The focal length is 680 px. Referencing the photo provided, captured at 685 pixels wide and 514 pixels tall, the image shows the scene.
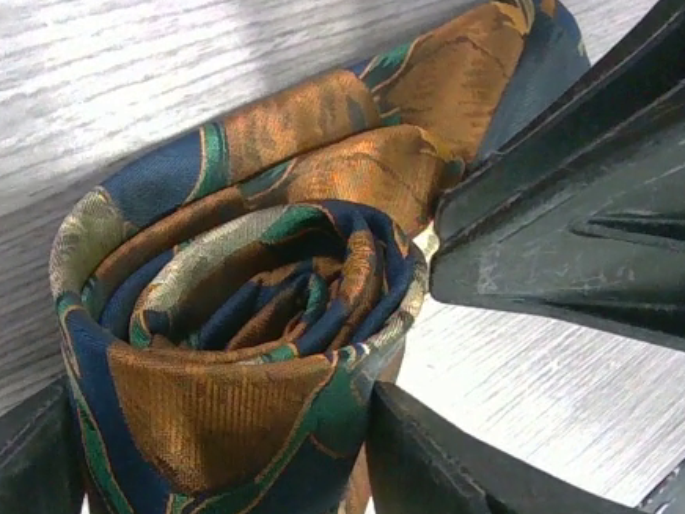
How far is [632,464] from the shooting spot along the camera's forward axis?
0.369 m

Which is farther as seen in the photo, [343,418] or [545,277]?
[545,277]

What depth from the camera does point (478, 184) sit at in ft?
0.602

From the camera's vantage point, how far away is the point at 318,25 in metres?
0.173

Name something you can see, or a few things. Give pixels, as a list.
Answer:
- rolled tie (249, 283)

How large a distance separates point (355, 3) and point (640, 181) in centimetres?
8.2

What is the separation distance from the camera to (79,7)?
0.433 feet

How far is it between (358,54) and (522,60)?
0.058m

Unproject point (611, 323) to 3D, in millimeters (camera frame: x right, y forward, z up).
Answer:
(60, 164, -15)

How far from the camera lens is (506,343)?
0.263 meters

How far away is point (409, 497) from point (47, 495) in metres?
0.060

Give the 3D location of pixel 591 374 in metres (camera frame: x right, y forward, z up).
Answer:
(0.108, 0.315, -0.053)

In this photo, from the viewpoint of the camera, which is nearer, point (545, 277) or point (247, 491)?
point (247, 491)

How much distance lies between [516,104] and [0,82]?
0.151m

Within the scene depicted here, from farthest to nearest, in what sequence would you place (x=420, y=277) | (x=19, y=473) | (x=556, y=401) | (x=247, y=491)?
1. (x=556, y=401)
2. (x=420, y=277)
3. (x=247, y=491)
4. (x=19, y=473)

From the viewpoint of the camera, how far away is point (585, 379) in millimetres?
312

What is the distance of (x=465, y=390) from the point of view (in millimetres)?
252

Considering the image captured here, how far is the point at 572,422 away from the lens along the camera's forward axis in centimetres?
31.3
